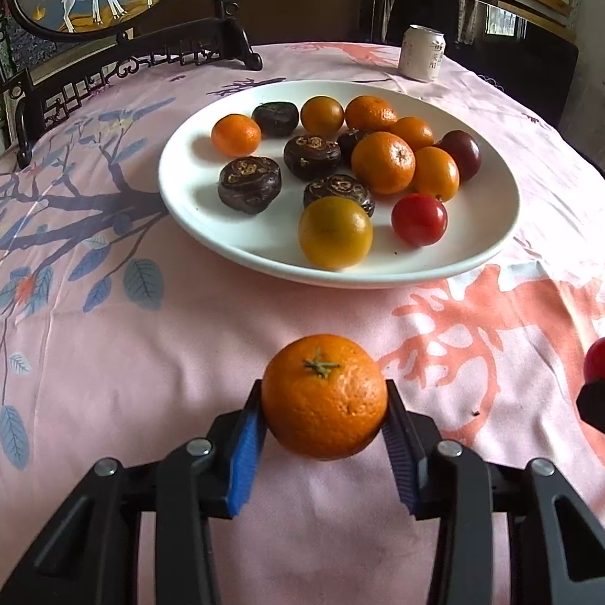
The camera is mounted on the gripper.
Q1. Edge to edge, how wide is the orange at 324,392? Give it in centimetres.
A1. 4.0

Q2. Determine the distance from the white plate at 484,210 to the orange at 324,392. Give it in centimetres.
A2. 17.7

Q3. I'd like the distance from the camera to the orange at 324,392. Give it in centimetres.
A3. 9.3

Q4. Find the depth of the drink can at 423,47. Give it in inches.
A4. 13.3

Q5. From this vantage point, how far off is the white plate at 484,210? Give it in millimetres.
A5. 196

